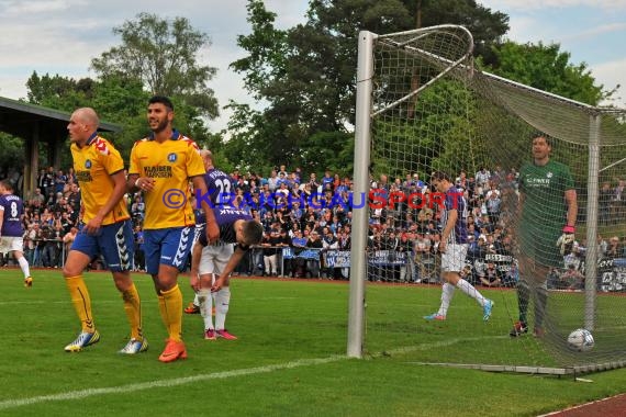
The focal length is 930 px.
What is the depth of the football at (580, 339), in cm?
984.4
